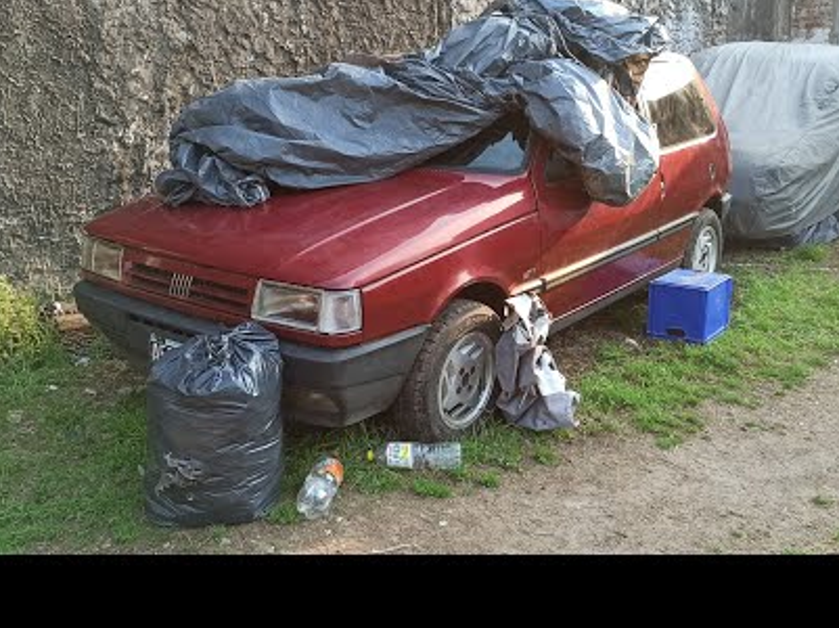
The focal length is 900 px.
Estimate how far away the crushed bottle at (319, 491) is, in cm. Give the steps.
Edge pixels: (334, 457), (306, 518)
Physical span ≈ 28.1 cm
Apparent span = √((334 - 306)² + (518 - 457)²) = 67 px
Depth = focal length × physical span / apparent span = 900 × 28.1 / 67 = 377.5 cm
